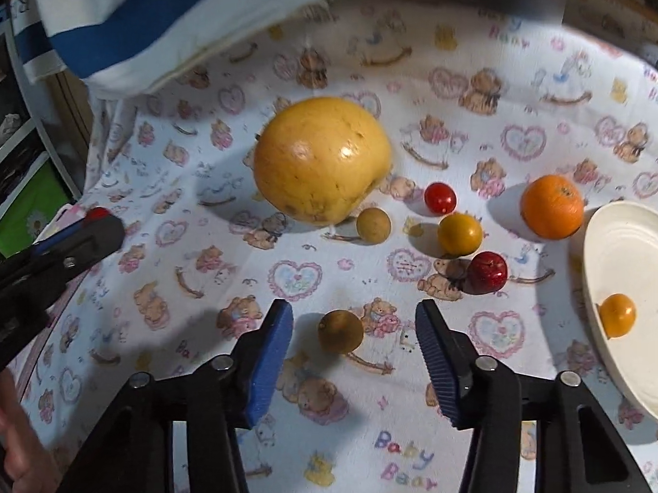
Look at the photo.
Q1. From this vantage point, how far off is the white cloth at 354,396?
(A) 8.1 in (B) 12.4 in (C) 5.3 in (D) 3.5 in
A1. C

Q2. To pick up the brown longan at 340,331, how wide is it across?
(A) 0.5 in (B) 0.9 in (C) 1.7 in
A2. B

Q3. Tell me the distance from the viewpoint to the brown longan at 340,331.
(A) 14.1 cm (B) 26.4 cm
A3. A

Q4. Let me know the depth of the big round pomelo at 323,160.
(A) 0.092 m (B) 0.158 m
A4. B

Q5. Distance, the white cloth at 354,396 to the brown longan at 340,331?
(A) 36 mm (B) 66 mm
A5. A

